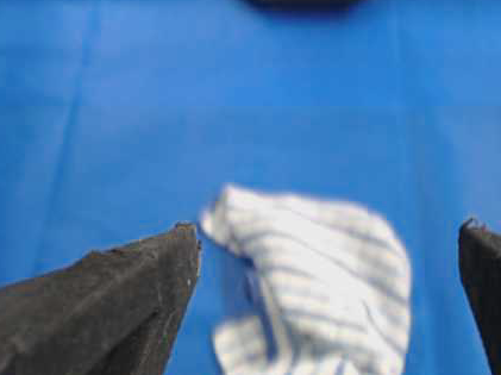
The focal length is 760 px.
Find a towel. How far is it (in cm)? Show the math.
Location: (319, 329)
Opposite edges: (216, 329), (405, 357)
Span in pixels = √((405 − 216)² + (357 − 329)²) = 191 px
Real span ≈ 12.2 cm
Distance = focal length × real span / span in pixels = 760 × 12.2 / 191 = 48.5 cm
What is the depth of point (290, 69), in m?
0.61
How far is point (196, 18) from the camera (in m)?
0.64
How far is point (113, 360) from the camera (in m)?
0.14
